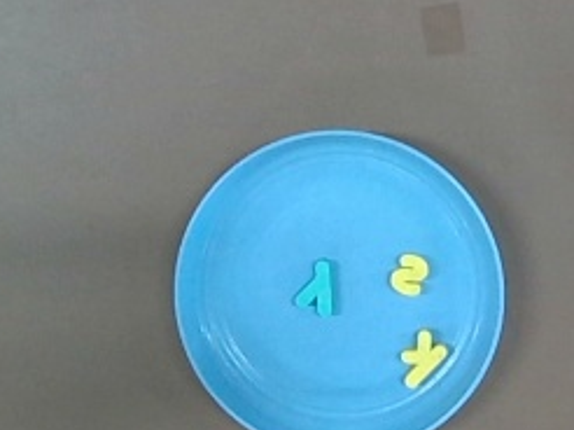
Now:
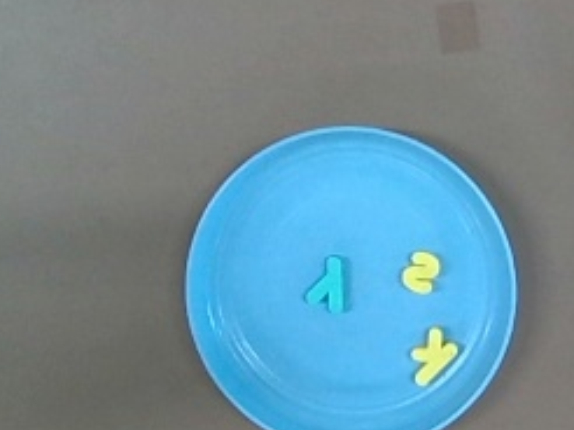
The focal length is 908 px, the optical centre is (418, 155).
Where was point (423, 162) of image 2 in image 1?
[410, 165]
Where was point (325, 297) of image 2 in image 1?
[314, 301]
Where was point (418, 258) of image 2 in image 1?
[406, 260]
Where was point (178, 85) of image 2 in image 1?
[165, 91]
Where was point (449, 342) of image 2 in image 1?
[438, 344]
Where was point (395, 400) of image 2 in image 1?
[385, 403]
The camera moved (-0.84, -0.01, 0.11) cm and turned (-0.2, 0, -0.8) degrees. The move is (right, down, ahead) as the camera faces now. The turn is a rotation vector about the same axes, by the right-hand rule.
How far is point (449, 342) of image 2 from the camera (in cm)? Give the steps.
Same point in image 1: (438, 344)
Lens distortion: small
With the camera's turn undone = (438, 344) rotated by (0.2, 0, 0.8) degrees = (435, 341)
Parallax in x = 435 − 449 = -14 px
Pixels from centre = 435 − 418 = 17 px
Depth = (focal length × move right − pixels from centre × move ahead) ÷ parallax = (908 × (-0.84) − 17 × 0.11) ÷ (-14) = (-762.72 − 1.87) ÷ (-14) = -764.59 ÷ (-14) = 54.6 cm
